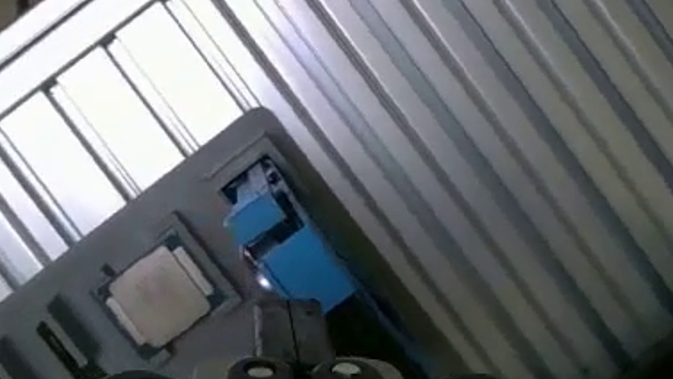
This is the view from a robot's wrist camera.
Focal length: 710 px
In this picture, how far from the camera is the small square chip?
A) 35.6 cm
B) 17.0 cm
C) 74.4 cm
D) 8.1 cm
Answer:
A
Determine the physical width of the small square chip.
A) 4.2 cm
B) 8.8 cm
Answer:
A
